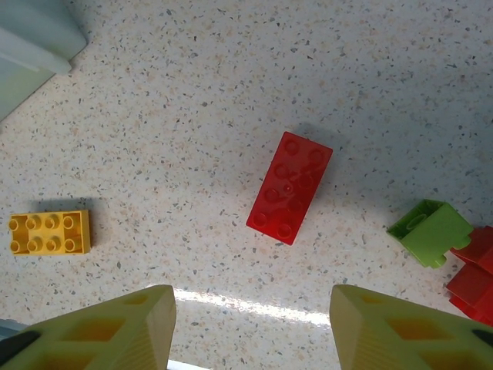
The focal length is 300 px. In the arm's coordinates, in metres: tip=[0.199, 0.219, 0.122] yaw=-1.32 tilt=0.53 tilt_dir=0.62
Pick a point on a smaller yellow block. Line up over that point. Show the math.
Smaller yellow block: at (47, 233)
Where the gripper would land: (285, 244)
Error right in the picture ~ -0.172 m
Error up in the picture ~ 0.007 m
Picture right, in the arm's axes = (cos(yaw), sin(yaw)) = (cos(-1.32), sin(-1.32)) = (0.248, -0.969)
Picture up, in the arm's axes = (-sin(yaw), cos(yaw)) = (0.969, 0.248)
Move = error right * picture right + error up * picture up = -0.172 * (0.248, -0.969) + 0.007 * (0.969, 0.248) = (-0.036, 0.168) m
New position = tip + move = (0.199, 0.219) + (-0.036, 0.168) = (0.163, 0.387) m
Length of the move = sqrt((-0.036)**2 + 0.168**2) = 0.172 m
Lined up before moving (within 0.02 m)? 0.172 >= 0.02, so no
